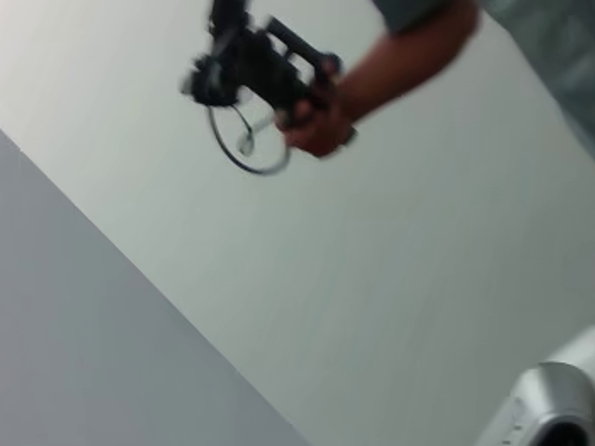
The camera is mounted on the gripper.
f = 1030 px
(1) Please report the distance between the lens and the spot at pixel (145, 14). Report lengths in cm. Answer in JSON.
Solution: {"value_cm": 274.3}
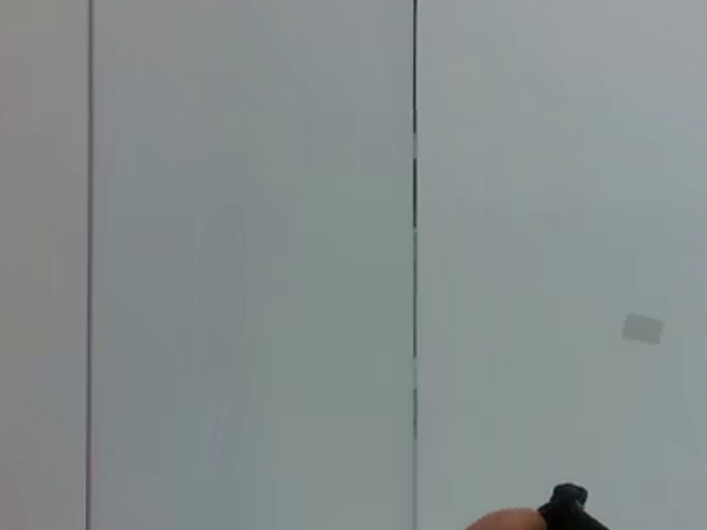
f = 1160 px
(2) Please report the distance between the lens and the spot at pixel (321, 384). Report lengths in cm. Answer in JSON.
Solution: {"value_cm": 97.7}
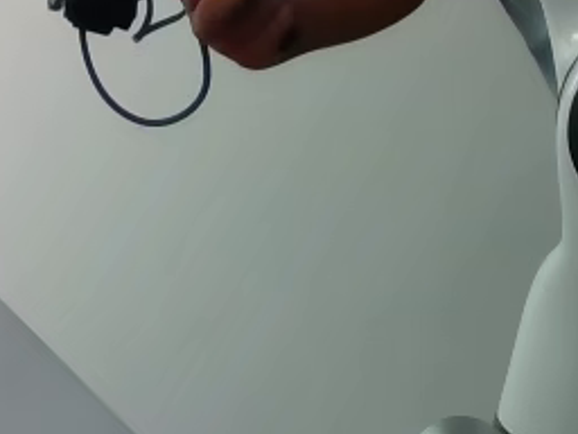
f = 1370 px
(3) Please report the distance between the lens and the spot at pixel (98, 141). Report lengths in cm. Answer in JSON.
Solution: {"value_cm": 273.0}
